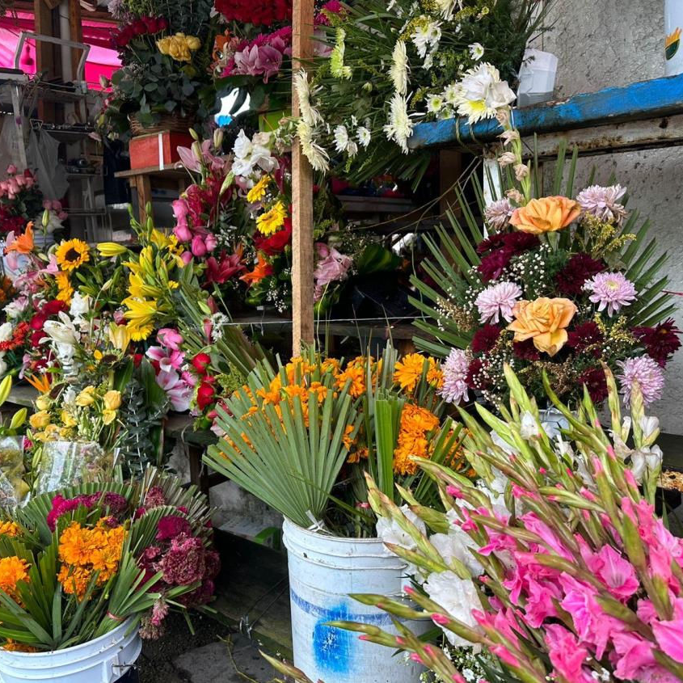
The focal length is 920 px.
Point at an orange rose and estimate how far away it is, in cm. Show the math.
Location: (544, 322)
Edges: (509, 326), (574, 316)
Span in the image = √((574 - 509)² + (326 - 316)²) = 66 px
Real span ≈ 12.8 cm
Depth = focal length · real span / span in the image = 920 · 12.8 / 66 = 178.4 cm
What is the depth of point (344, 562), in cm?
191.3
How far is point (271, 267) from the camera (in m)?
2.822
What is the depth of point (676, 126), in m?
1.806
